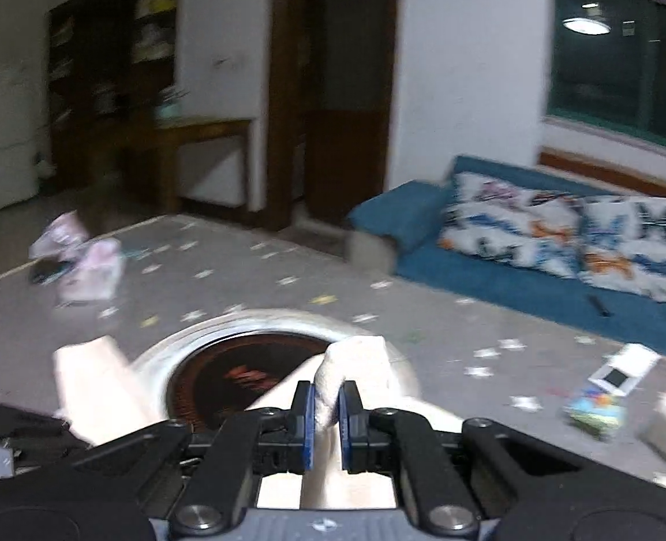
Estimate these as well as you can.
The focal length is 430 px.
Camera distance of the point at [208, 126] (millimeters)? 2281 mm
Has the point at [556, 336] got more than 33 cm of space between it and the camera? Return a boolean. true
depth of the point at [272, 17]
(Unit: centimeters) 228.0 cm
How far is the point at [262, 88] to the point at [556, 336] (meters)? 2.392 m
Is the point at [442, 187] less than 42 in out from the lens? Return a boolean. false
